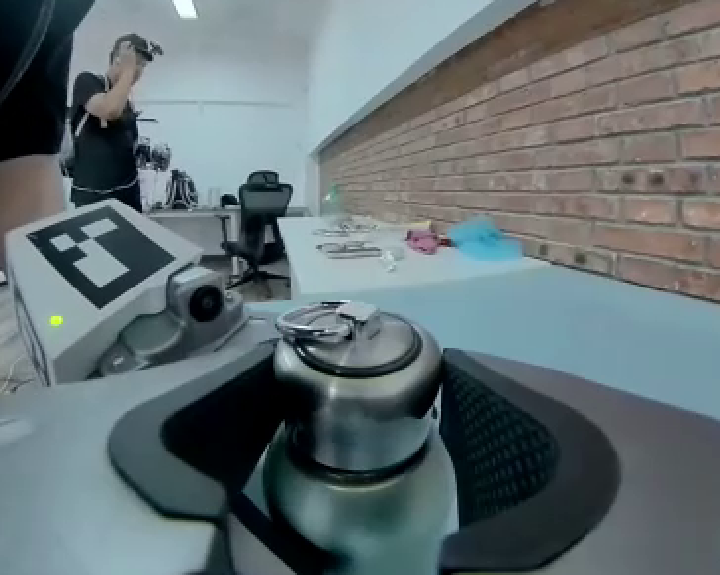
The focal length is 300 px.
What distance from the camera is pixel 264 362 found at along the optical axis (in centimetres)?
8.5

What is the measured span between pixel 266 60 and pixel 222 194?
1861 mm

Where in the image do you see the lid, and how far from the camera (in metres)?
[353, 384], 0.078 metres

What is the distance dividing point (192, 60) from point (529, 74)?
4060mm

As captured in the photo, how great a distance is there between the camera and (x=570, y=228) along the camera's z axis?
0.578 metres

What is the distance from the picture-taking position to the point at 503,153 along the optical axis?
28.45 inches

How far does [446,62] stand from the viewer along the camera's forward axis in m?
0.857

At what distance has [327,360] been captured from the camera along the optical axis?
8.0 centimetres

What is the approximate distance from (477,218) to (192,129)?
3.688m

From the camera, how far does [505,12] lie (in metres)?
0.497

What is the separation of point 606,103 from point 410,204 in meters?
0.929

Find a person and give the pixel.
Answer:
(117, 119)

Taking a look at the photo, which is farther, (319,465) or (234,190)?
(234,190)

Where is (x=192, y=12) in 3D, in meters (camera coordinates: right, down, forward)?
(-1.818, -2.779, 2.070)

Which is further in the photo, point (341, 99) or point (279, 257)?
point (279, 257)

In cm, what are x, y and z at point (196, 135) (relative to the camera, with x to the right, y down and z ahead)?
(-204.3, -179.3, 310.4)

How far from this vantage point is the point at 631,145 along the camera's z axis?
1.303ft

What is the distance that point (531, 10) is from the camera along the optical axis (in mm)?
481

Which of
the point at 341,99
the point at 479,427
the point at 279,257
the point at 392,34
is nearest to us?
the point at 479,427
